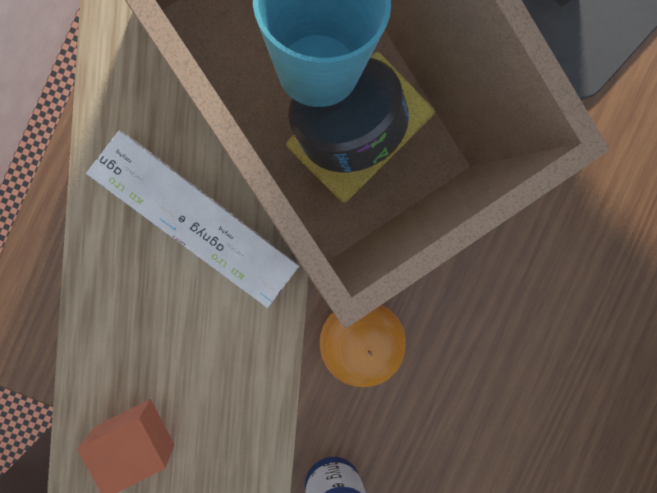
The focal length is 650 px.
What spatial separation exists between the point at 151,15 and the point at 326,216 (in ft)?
0.904

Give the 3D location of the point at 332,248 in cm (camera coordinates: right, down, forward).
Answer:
(0.3, 0.2, 60.9)

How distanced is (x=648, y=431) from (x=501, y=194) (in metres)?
0.396

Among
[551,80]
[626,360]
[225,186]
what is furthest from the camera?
[626,360]

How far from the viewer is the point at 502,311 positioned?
0.633 meters

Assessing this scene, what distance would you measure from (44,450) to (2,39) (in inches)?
29.57

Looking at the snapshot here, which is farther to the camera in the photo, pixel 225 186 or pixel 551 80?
pixel 225 186

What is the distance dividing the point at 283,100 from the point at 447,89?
15.0 centimetres

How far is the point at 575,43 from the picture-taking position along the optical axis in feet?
2.020

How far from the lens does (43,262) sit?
0.587 meters

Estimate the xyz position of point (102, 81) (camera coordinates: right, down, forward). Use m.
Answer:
(-0.204, -0.148, 0.583)

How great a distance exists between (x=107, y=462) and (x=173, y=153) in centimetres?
27.5

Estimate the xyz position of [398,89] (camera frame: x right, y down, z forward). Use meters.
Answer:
(0.049, -0.110, 0.455)

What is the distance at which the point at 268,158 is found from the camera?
1.965ft

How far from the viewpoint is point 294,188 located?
1.978 feet

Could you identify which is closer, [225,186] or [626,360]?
[225,186]

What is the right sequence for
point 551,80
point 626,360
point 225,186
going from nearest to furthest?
1. point 551,80
2. point 225,186
3. point 626,360

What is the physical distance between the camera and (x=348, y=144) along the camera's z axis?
0.446 m

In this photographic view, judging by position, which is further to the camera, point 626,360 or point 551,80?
point 626,360

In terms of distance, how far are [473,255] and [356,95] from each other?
0.236 m

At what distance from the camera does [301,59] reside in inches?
14.96

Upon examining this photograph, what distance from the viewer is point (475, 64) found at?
1.551ft

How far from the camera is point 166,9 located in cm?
58.2
